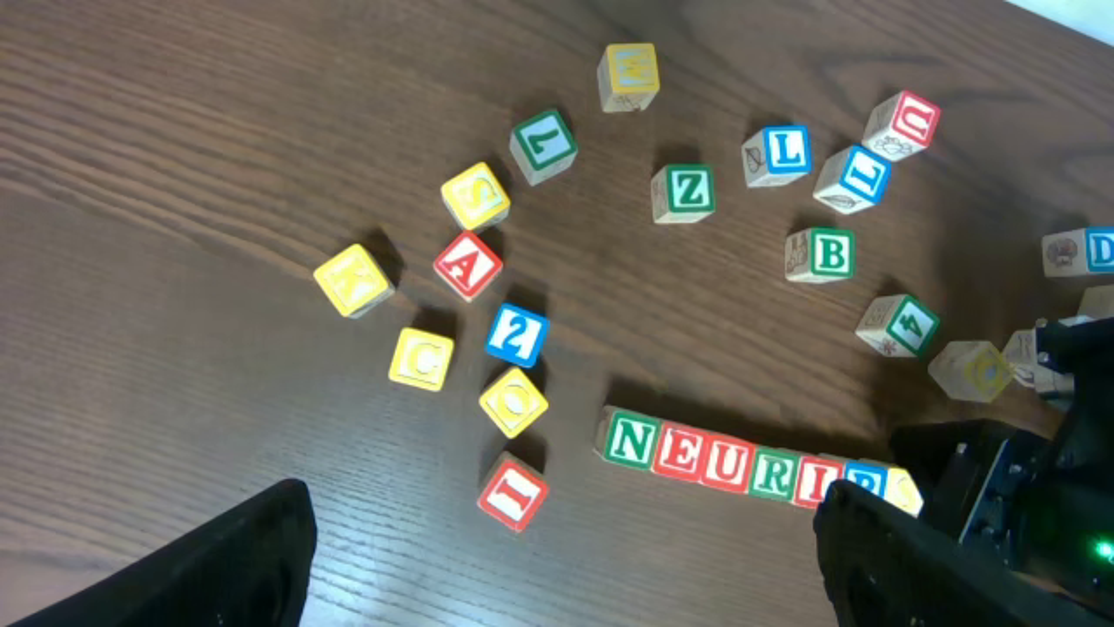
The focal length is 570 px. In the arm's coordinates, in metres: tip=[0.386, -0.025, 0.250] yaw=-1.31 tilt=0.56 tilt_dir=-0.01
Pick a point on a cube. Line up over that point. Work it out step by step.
Cube: at (465, 263)
Where the gripper would land: (491, 407)
Error right in the picture ≈ -0.016 m
Error up in the picture ≈ 0.081 m
Picture right, in the arm's axes = (cos(yaw), sin(yaw)) = (cos(-1.31), sin(-1.31)) = (0.258, -0.966)
Picture up, in the arm's axes = (-sin(yaw), cos(yaw)) = (0.966, 0.258)
Move = error right · picture right + error up · picture up = -0.016 · (0.258, -0.966) + 0.081 · (0.966, 0.258) = (0.074, 0.036) m
Target = tip + move = (0.386, -0.025) + (0.074, 0.036) = (0.460, 0.011) m
Distance to move = √(0.074² + 0.036²) = 0.082 m
Lined up before the move (within 0.02 m)? 0.082 ≥ 0.02, so no
